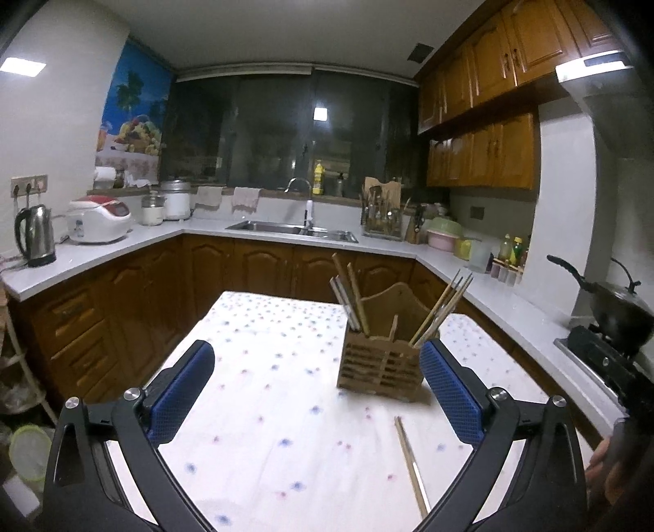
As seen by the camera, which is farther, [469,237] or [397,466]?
[469,237]

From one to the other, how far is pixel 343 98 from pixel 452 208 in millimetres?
1332

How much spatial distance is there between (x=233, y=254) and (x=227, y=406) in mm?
1200

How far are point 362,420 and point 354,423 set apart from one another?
15 mm

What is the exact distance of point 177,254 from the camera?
1386 millimetres

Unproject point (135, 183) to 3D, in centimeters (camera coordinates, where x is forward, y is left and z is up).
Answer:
(147.2, 134.7, 64.6)

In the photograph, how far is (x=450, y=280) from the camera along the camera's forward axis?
3.136 ft

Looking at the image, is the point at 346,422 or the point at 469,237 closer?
the point at 346,422

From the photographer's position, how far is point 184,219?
168.2 centimetres

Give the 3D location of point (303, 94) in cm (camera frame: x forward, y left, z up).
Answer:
(180.2, 9.3, 149.8)

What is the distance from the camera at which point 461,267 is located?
4.008 ft

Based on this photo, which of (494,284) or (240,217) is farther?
(240,217)

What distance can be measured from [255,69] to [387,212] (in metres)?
1.706

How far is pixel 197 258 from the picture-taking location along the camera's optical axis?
144.3cm

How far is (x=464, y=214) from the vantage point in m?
1.715

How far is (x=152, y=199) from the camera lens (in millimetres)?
1336

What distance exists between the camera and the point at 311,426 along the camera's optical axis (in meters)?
0.311

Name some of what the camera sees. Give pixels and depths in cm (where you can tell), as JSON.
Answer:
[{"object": "spotted tablecloth", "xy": [266, 409], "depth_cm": 33.0}, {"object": "kettle", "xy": [35, 235]}, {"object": "black wok", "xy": [617, 311]}, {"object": "white countertop", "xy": [123, 246], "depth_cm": 88.5}, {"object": "slatted wooden utensil holder", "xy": [382, 368], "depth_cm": 36.8}, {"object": "sink", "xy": [292, 229]}]
